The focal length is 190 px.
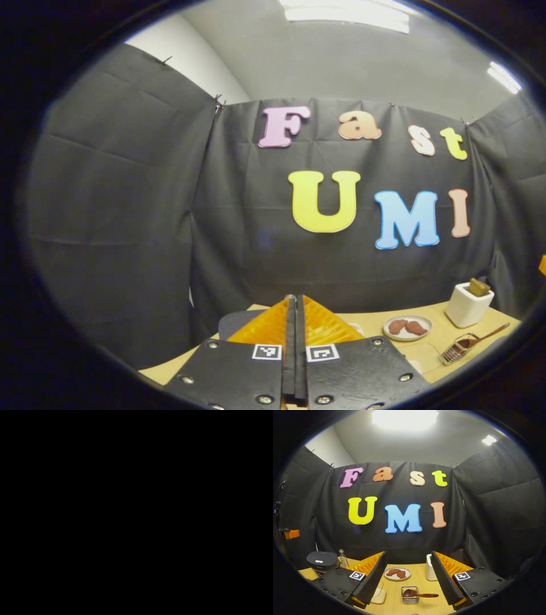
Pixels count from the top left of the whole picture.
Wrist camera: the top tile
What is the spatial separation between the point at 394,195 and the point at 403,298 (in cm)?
63.0

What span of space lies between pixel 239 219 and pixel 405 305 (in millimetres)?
1053

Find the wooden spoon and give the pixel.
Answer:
(467, 343)

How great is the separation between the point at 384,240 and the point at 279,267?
0.531 meters

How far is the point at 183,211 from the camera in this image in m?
0.949

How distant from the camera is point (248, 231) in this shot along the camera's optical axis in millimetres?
910

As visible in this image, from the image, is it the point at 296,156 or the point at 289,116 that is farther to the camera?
the point at 289,116

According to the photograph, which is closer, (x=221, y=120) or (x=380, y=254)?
(x=380, y=254)

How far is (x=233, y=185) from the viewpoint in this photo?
100.5 cm

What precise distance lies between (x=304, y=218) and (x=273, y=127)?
2.195 ft

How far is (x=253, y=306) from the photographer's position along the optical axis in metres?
0.828

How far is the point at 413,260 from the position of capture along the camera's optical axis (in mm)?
665

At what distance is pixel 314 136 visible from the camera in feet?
3.159

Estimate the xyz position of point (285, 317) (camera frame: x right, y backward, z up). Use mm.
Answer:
(6, -108, -92)

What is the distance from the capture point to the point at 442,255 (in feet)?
2.023

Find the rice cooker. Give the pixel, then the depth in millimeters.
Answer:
(231, 323), 354 millimeters

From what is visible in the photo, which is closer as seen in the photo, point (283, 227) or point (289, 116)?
point (283, 227)

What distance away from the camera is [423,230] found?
0.678 meters

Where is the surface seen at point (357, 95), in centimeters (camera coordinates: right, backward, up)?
(121.3, -206.2, 192.5)
